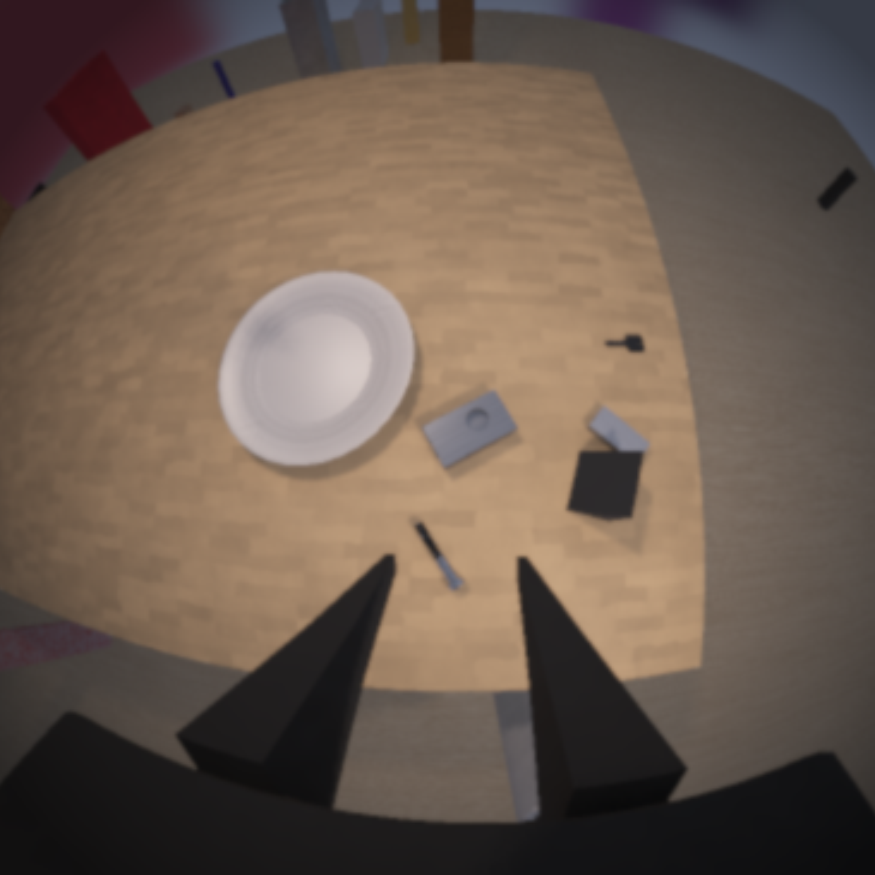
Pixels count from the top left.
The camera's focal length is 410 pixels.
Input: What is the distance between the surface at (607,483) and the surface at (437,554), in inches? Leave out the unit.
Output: 7
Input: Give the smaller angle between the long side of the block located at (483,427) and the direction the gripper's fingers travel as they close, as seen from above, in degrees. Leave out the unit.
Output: 29
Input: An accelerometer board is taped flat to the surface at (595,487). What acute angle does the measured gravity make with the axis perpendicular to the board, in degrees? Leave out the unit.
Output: 53
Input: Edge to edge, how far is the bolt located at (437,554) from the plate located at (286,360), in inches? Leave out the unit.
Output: 4
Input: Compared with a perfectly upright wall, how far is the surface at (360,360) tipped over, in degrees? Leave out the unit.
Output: 88
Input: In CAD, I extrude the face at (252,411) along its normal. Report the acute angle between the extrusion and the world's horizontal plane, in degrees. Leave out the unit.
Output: 69
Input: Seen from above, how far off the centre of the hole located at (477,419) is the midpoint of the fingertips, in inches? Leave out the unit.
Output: 5
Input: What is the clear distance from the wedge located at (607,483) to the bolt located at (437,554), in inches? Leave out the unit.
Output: 5
